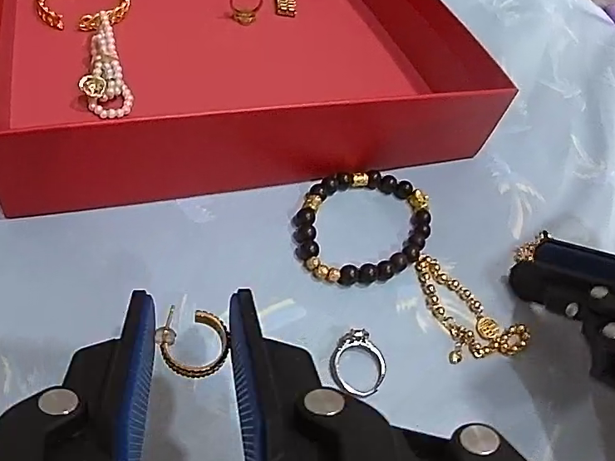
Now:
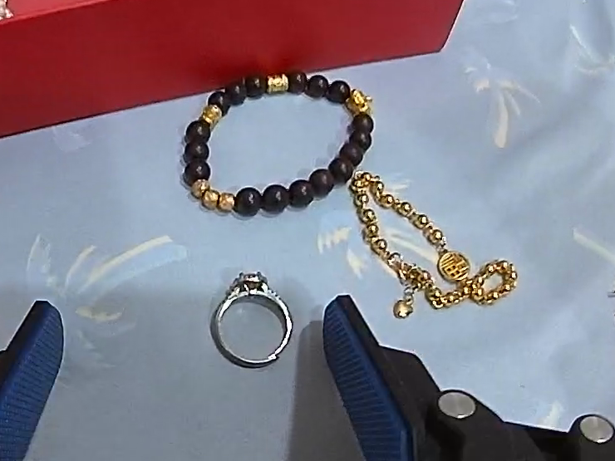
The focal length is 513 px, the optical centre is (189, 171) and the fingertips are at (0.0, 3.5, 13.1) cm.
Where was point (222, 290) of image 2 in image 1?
[335, 341]
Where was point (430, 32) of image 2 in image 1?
[469, 143]
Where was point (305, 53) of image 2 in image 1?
[376, 155]
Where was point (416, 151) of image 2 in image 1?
[458, 238]
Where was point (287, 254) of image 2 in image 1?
[375, 315]
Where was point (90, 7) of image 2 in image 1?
[218, 115]
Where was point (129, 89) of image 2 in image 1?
[241, 175]
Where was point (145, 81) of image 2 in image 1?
[254, 170]
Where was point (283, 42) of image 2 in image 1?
[361, 147]
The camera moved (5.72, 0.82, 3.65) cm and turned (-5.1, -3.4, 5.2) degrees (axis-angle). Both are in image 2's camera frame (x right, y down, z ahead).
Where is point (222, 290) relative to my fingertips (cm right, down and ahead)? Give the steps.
Match in image 1: (335, 341)
Lens distortion: too large to triangulate
Estimated depth ≈ 13.5 cm
Right of the camera = (x − centre x) × depth ÷ focal length = (222 − 189) × 13.5 ÷ 513 = 0.9 cm
Down from the camera = (y − centre y) × depth ÷ focal length = (290 − 171) × 13.5 ÷ 513 = 3.1 cm
Offset = (right, down, depth) − fingertips = (0.9, 3.1, 13.5) − (0.0, 3.5, 13.1) = (0.9, -0.4, 0.4) cm
Between the fingers? yes
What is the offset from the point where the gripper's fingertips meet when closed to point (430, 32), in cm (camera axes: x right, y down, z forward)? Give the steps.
Match in image 1: (469, 143)
Lens distortion: too large to triangulate
Estimated depth ≈ 18.7 cm
Right of the camera ≈ 9.8 cm
Down from the camera ≈ -5.7 cm
Offset = (right, down, depth) − fingertips = (9.8, -5.7, 18.7) − (0.0, 3.5, 13.1) = (9.8, -9.2, 5.6) cm
Between the fingers? no
